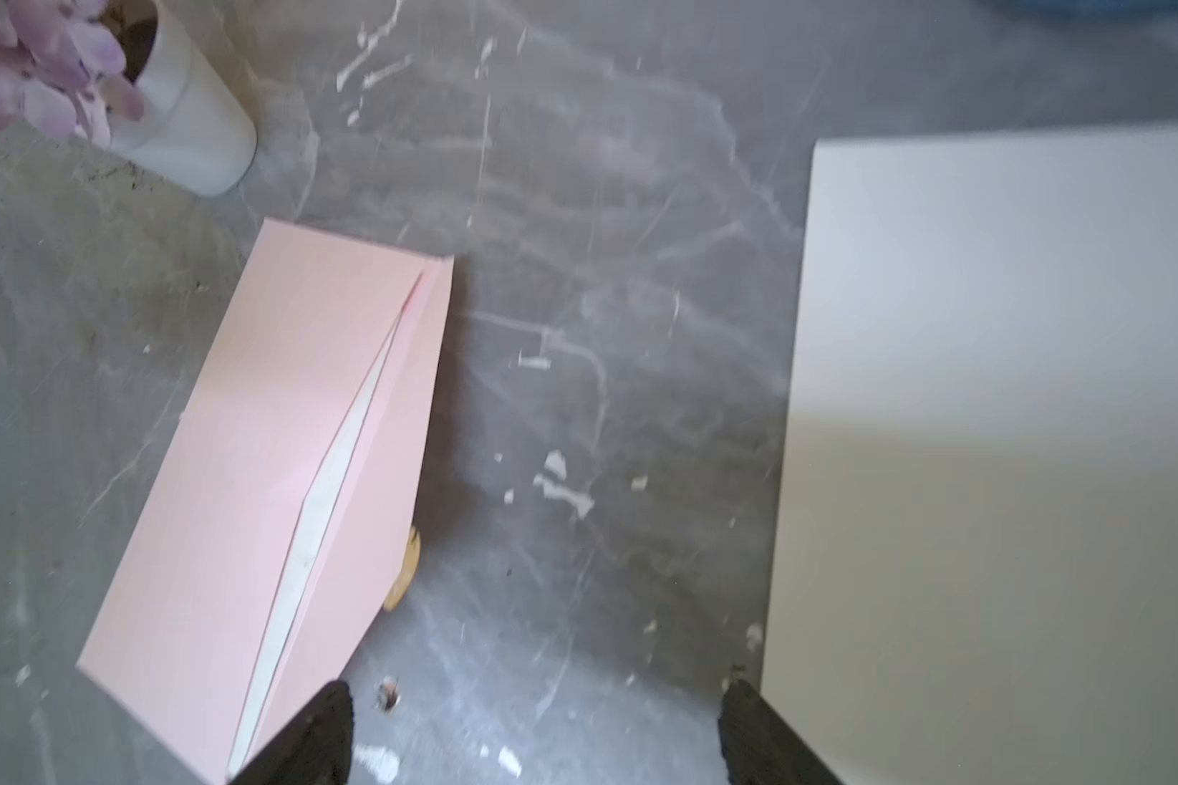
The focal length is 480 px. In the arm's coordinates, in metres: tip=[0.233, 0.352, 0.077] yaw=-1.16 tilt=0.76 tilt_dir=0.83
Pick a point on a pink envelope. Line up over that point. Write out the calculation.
Pink envelope: pixel (264, 553)
Going straight down, the gripper lands at: (608, 642)
Error right in the picture ≈ -0.147 m
Error up in the picture ≈ 0.025 m
Picture right, in the arm's axes = (cos(yaw), sin(yaw)) = (cos(-1.16), sin(-1.16)) = (0.399, -0.917)
Picture up, in the arm's axes = (-sin(yaw), cos(yaw)) = (0.917, 0.399)
Move = error right · picture right + error up · picture up = -0.147 · (0.399, -0.917) + 0.025 · (0.917, 0.399) = (-0.036, 0.145) m
Goal = tip + move = (0.233, 0.352) + (-0.036, 0.145) = (0.197, 0.497) m
Length of the move = √((-0.036)² + 0.145²) = 0.149 m
Lined up to begin with (within 0.02 m)? 0.149 ≥ 0.02, so no
